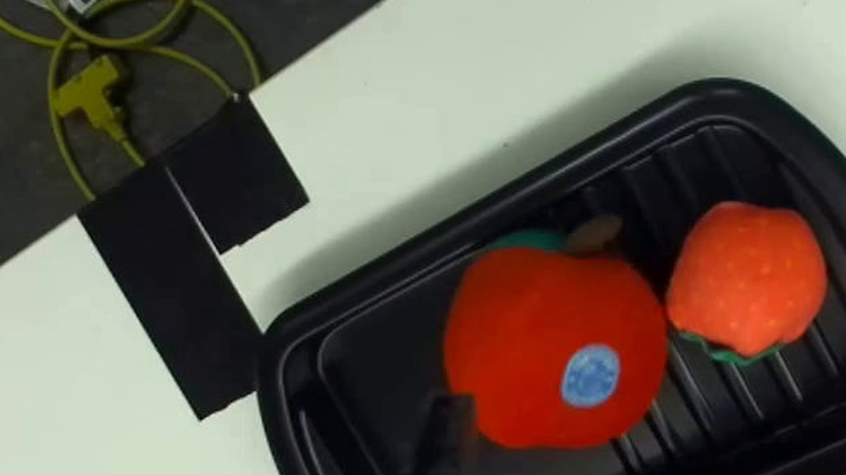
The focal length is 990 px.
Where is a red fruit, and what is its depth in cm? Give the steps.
Position in the image: (744, 300)
Edge pixels: (683, 248), (820, 305)
Apparent span = sqrt((820 - 683)^2 + (305 - 248)^2) = 148 px
True span: about 5.1 cm
Depth = focal length * true span / apparent span = 990 * 5.1 / 148 = 34.1 cm
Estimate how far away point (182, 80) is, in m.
1.262
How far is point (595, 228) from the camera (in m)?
0.362
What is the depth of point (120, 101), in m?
1.288
